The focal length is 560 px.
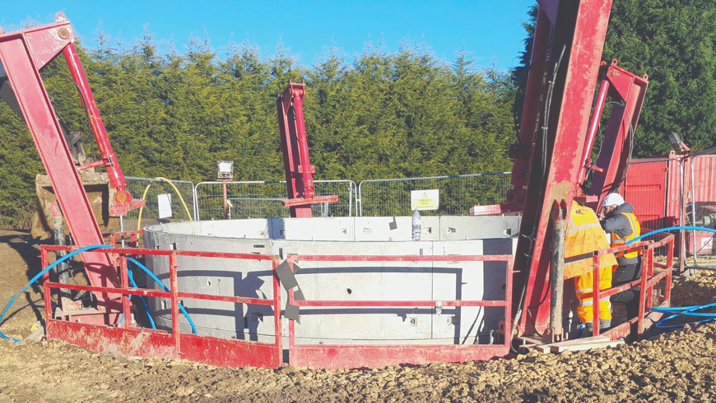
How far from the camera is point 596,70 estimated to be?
18.4ft

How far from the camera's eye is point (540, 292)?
6.28 meters

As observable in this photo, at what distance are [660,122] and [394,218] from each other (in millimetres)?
12048

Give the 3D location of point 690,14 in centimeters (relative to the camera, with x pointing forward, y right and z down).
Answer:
(1903, 1132, -639)

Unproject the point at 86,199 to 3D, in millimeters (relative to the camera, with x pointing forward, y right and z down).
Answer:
(7293, -3550, -23)

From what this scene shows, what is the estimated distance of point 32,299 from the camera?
8.94 meters

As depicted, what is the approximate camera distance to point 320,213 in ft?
50.8

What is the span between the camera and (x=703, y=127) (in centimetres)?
1858

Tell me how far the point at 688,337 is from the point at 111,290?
6284mm

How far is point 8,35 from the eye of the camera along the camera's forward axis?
6.70 metres

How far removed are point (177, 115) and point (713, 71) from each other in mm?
18098

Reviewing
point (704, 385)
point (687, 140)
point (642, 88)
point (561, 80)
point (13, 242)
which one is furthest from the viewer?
point (687, 140)

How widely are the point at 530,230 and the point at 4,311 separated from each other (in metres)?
6.62

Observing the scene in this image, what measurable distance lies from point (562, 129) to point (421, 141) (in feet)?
40.1

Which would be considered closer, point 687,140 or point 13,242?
point 13,242

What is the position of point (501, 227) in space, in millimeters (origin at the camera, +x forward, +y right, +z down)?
(10914, 2805, 513)

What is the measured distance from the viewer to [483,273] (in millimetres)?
6164

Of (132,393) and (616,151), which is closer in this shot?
(132,393)

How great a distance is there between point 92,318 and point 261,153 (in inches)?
433

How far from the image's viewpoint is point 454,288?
6125mm

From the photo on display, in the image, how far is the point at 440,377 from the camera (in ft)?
16.9

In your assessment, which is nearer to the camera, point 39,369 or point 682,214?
point 39,369

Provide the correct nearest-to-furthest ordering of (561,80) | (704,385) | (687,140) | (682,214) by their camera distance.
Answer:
(704,385)
(561,80)
(682,214)
(687,140)
